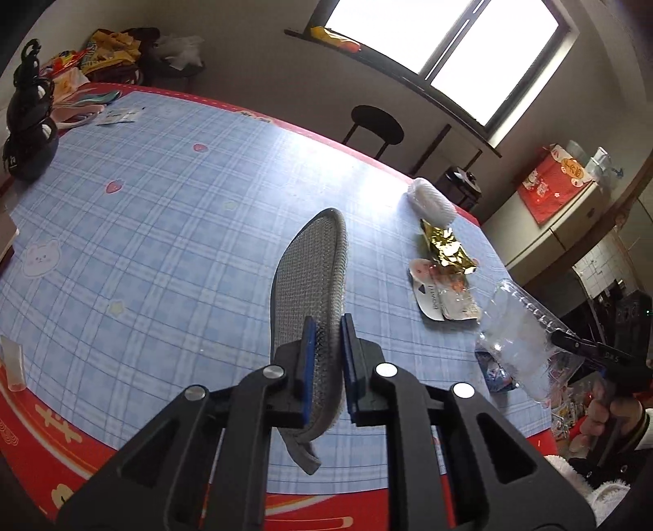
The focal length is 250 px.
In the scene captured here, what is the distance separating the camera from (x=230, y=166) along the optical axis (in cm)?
34.8

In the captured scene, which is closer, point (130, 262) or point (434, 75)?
point (130, 262)

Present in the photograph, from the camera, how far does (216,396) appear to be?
72 millimetres

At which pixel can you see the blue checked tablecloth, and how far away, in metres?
(163, 229), 0.240 metres

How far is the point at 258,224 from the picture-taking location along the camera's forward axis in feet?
1.000

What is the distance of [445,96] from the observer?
3.863ft

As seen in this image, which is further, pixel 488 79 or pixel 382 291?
pixel 488 79

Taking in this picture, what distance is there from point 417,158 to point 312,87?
0.787 m

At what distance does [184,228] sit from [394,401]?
0.275 m

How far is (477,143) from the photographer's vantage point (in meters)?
1.307

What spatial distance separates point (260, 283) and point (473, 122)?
5.920ft

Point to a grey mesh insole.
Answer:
[310,262]

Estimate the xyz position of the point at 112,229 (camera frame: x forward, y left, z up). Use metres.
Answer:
(0.206, 0.242, 0.037)

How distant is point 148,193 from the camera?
0.254 m

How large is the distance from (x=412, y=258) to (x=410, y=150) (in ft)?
4.077

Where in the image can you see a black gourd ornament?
[29, 123]

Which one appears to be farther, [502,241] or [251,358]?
[502,241]

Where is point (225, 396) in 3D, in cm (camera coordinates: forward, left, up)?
(7.4, 3.6, -4.7)

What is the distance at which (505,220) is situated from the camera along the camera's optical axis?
1.523 m

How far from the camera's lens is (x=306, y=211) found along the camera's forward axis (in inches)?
14.16
